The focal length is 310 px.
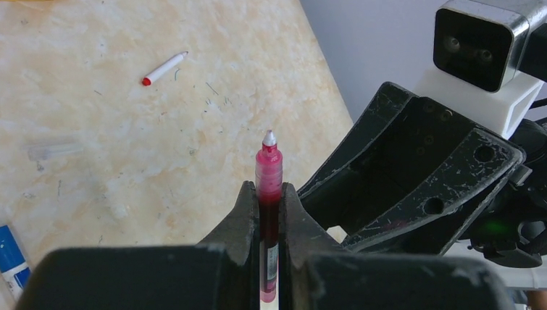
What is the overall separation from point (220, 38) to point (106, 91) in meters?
0.210

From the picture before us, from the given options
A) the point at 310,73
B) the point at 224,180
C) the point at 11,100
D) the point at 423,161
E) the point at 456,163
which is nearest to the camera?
the point at 456,163

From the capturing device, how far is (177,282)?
0.114ft

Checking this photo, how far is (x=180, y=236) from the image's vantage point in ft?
1.116

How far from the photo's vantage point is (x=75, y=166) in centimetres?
28.0

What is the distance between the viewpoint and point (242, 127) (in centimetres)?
45.4

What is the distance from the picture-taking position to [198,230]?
1.176 feet

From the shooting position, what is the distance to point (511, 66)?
15.1 centimetres

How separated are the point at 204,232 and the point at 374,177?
0.235 metres

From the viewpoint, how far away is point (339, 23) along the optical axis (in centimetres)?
73.8

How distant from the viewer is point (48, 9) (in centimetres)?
29.5

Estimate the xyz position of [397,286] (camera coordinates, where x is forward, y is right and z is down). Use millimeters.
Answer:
(32, 13, 14)

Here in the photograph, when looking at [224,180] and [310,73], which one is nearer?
[224,180]

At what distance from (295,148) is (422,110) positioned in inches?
14.39

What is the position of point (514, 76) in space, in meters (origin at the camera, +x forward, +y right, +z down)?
(0.159, 0.124, -0.040)

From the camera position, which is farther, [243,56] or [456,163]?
[243,56]

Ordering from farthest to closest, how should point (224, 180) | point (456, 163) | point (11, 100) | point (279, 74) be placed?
1. point (279, 74)
2. point (224, 180)
3. point (11, 100)
4. point (456, 163)

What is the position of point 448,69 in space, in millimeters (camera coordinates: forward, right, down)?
(176, 99, -48)

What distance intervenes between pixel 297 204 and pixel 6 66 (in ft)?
0.951

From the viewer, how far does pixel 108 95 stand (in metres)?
0.318

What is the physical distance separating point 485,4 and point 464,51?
2.2 centimetres

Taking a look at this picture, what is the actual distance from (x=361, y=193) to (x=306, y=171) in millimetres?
346

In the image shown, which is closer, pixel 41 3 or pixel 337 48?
pixel 41 3
